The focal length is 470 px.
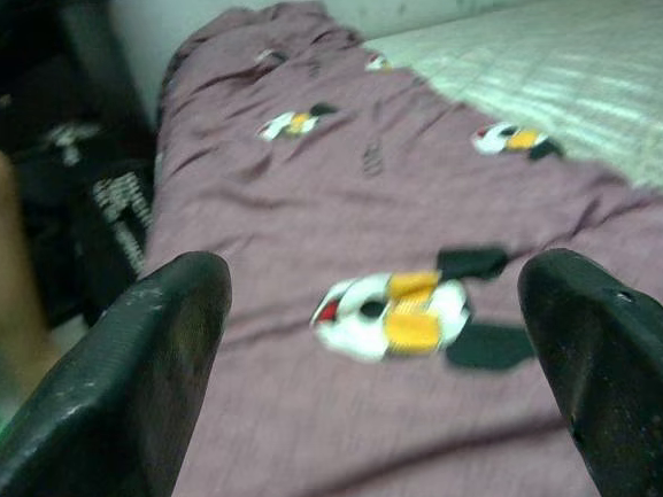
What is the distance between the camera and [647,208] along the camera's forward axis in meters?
0.333

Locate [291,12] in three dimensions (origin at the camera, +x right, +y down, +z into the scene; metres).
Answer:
(-0.106, -0.622, 1.227)

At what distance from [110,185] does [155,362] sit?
3.485 feet

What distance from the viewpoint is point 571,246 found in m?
0.320

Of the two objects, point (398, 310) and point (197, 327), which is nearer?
point (197, 327)

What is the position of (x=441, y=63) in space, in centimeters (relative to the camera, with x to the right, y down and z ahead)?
(22.9, -38.4, 95.9)

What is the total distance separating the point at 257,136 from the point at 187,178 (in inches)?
5.31

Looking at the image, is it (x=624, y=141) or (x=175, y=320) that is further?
(x=624, y=141)

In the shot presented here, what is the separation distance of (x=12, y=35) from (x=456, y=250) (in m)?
0.951

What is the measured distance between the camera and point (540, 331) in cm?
9.0

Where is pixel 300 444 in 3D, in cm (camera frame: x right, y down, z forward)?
(-1.6, 10.0, 23.7)

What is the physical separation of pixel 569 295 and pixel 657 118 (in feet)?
1.962

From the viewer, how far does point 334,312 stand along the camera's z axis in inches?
12.88

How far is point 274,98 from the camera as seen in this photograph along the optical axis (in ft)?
2.825

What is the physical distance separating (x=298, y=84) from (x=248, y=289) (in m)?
0.641

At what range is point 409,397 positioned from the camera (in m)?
0.247

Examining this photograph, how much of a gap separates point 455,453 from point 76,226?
40.83 inches

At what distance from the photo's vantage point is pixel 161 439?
7.0 cm

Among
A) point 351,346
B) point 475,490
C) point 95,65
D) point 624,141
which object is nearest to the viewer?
point 475,490

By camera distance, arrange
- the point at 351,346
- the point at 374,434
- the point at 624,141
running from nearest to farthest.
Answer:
1. the point at 374,434
2. the point at 351,346
3. the point at 624,141

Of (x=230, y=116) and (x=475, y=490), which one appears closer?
(x=475, y=490)

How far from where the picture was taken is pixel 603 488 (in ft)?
0.235

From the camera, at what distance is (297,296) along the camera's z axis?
0.352 metres
